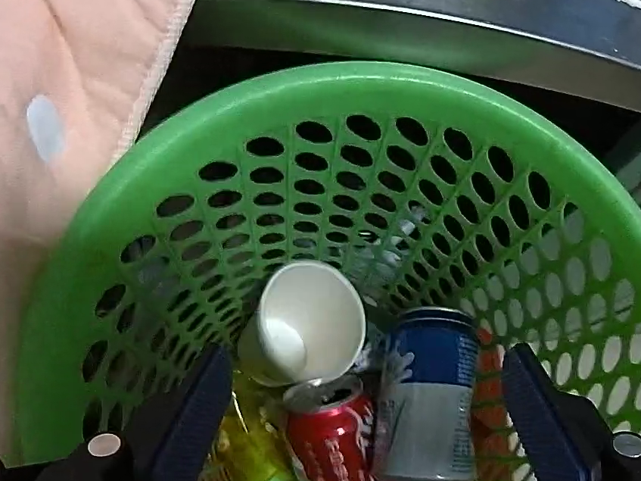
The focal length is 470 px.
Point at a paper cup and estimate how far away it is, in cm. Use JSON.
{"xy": [306, 323], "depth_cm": 28.7}
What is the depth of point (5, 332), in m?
0.113
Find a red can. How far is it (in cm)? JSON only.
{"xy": [336, 448], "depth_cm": 26.2}
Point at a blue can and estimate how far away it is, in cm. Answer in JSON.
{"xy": [428, 395], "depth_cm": 25.9}
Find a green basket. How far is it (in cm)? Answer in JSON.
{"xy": [613, 225], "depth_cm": 19.8}
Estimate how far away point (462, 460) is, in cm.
24.5
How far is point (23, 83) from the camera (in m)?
0.127
